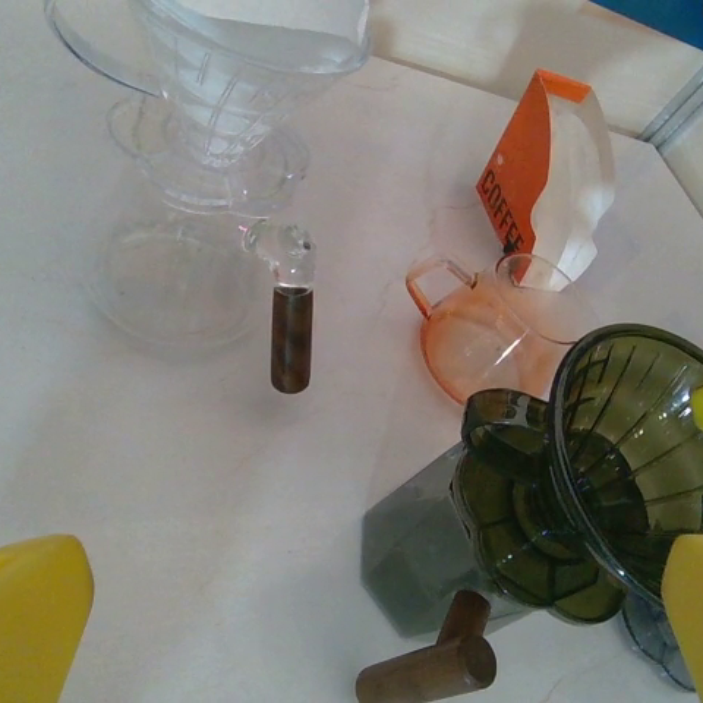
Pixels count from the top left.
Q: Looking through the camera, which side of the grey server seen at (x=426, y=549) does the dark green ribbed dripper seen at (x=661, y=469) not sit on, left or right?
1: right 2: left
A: 2
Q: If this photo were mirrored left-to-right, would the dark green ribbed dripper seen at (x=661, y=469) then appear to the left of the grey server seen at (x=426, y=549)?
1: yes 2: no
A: 1
